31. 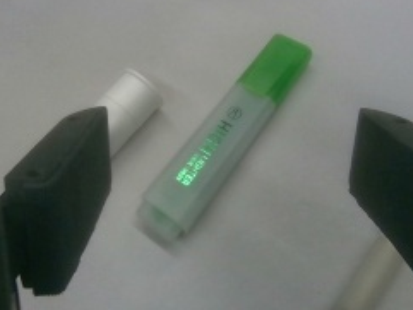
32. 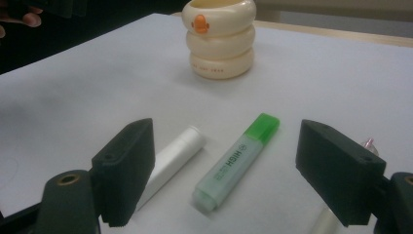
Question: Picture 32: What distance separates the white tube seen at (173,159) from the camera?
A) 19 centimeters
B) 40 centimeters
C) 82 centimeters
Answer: A)

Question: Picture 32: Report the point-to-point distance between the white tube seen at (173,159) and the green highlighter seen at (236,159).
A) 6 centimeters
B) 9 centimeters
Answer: A)

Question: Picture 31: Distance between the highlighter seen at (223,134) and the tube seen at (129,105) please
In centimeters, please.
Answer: 5 centimeters

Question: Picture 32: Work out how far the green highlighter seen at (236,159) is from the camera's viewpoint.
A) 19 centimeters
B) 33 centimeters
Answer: A)

